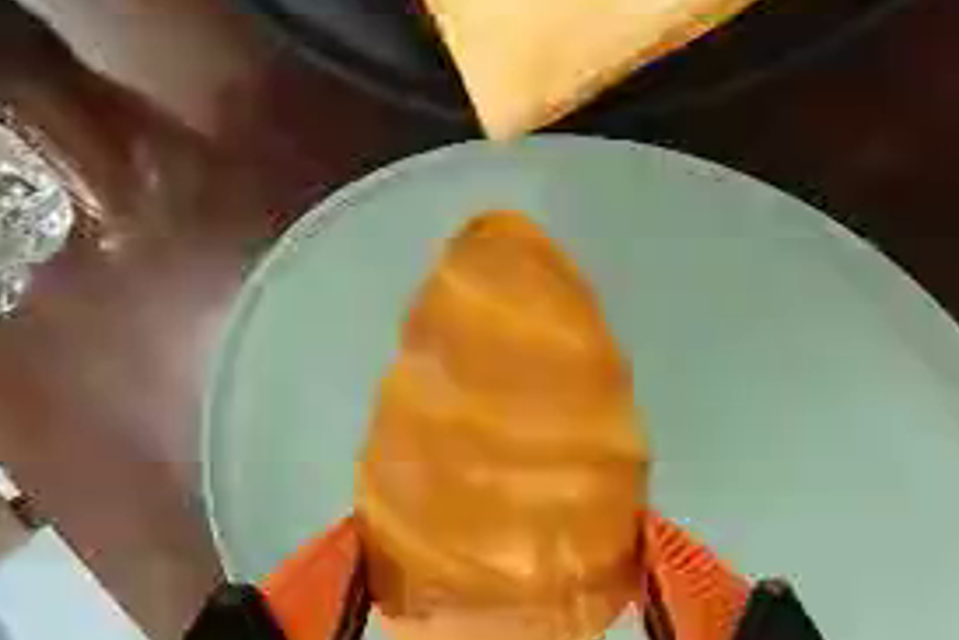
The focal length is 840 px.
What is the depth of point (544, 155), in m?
0.205
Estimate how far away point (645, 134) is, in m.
0.213
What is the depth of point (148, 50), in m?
0.260
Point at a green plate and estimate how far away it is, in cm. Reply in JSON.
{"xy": [841, 445], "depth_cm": 21.8}
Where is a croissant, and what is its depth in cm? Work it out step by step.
Position in the image: (509, 463)
Opposite edges: (358, 475), (645, 475)
Size in pixels = 645 - 358 = 287 px
Actual size ~ 6.0 cm
Depth = focal length * actual size / size in pixels = 840 * 6.0 / 287 = 17.6 cm
